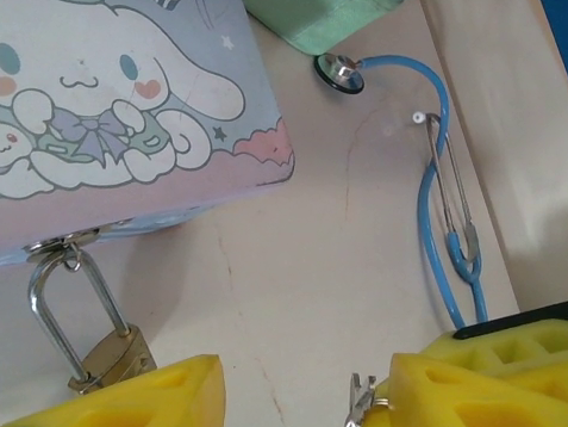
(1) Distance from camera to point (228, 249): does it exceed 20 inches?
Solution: no
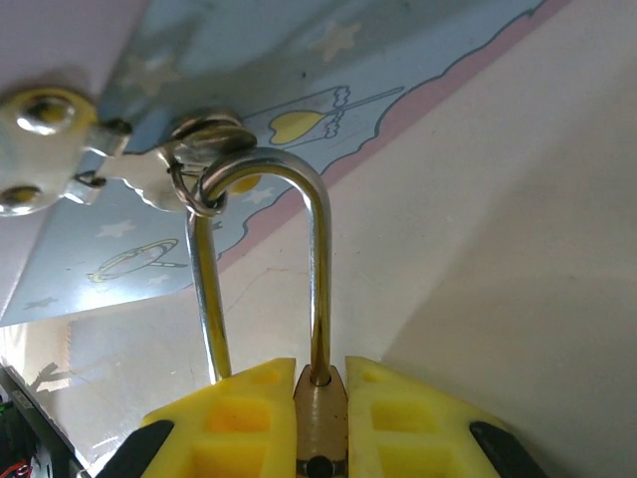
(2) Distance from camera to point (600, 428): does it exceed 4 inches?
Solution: no
